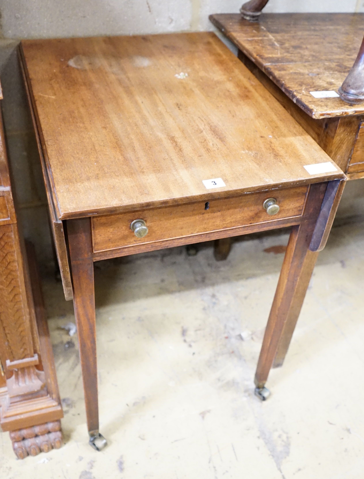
Estimate the physical length of the drawer front at (194, 218) from the picture. Use metres. A rough figure will do.
0.4 m

At what distance from the camera does the table leg of oak table at (86, 319) appear? Use metres. A rough figure will do.
1.6 m

With the gripper opened to 0.085 m, will the table leg of oak table at (86, 319) fit between the fingers? Reply YES or NO.
YES

